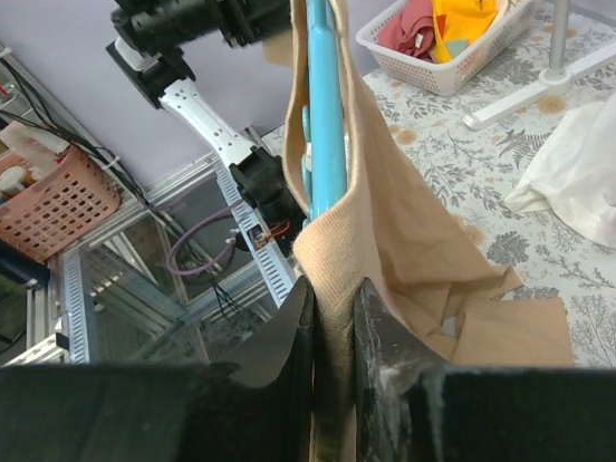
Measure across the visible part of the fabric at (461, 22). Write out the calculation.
Actual span ~ 11.2 cm
Endpoints: (435, 22), (491, 22)
Apparent span = 491 - 435 = 56 px
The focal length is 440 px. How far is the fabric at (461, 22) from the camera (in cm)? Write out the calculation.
Distance from the camera = focal length * actual span / apparent span = 440 * 11.2 / 56 = 88.0 cm
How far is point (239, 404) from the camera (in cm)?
4.6
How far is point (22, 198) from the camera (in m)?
0.85
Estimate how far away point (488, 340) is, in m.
0.56
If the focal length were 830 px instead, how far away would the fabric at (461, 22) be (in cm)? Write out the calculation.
Distance from the camera = focal length * actual span / apparent span = 830 * 11.2 / 56 = 166.0 cm
